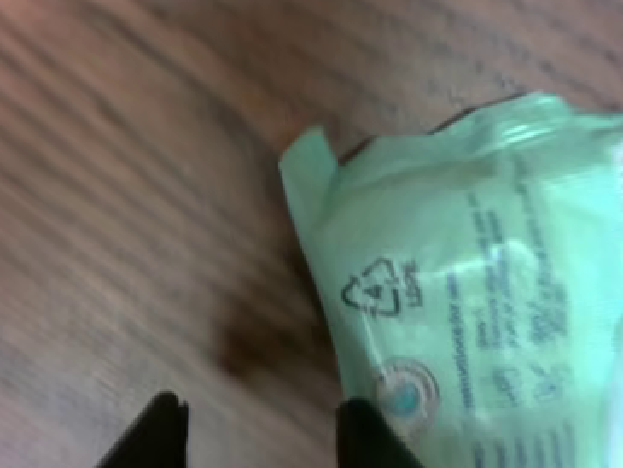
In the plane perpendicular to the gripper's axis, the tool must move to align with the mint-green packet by 0.045 meters to the right and 0.030 meters up.
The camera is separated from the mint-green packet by 0.090 meters.
